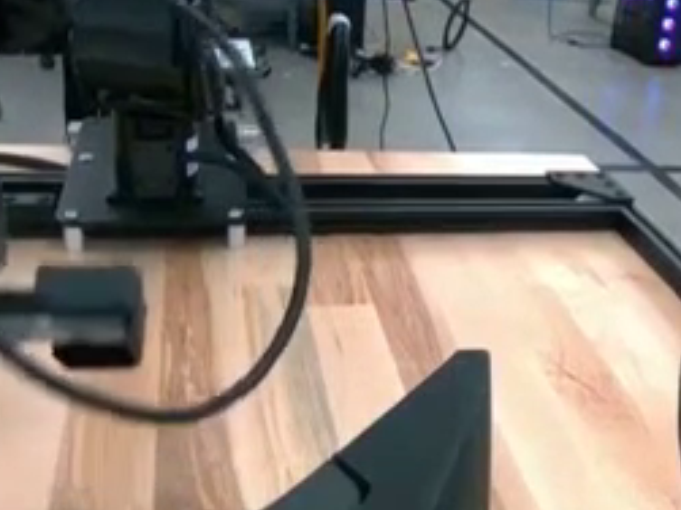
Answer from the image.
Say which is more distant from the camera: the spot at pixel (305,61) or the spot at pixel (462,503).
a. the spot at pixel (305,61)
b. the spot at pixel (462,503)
a
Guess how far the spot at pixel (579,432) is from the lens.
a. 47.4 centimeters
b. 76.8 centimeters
a
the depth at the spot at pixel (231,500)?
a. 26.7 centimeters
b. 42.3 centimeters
b
